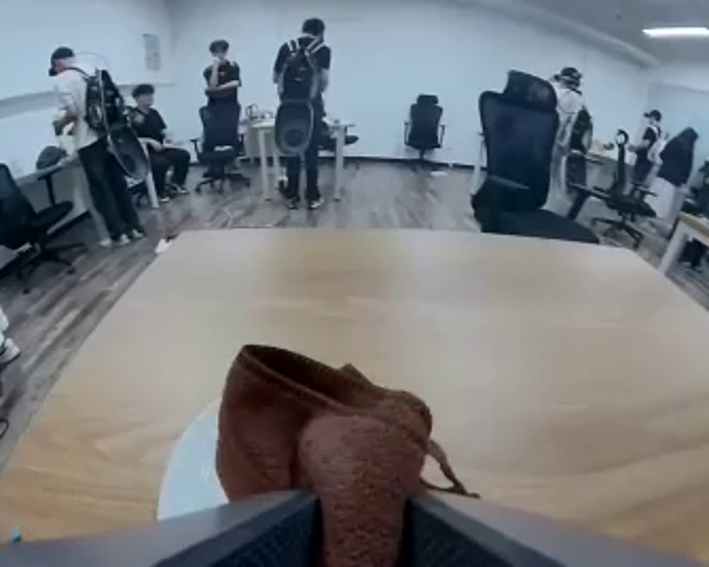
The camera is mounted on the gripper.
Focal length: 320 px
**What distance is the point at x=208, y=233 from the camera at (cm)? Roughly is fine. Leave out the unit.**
48

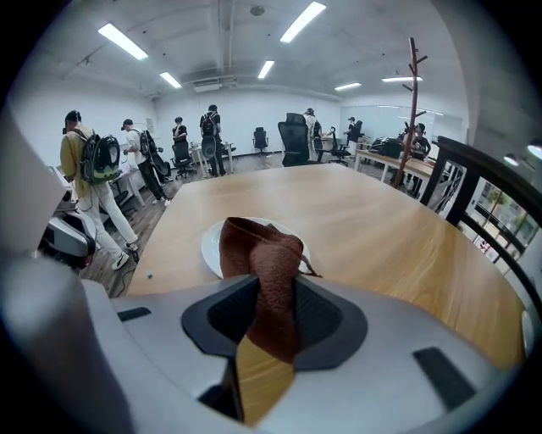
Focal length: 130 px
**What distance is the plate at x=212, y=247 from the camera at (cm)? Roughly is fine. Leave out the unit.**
19

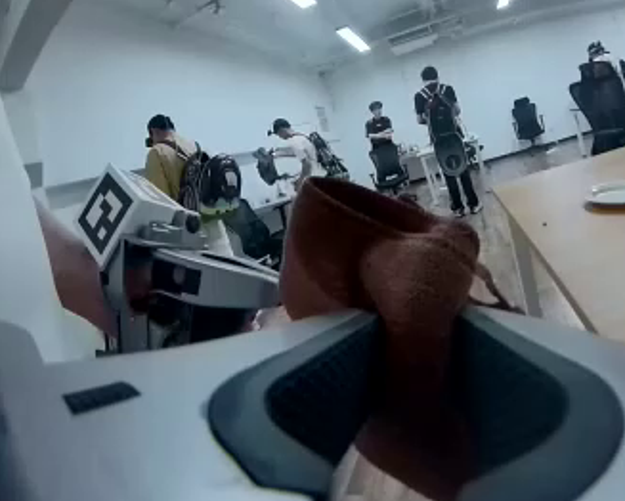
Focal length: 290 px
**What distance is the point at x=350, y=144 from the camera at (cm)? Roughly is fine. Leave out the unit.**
589

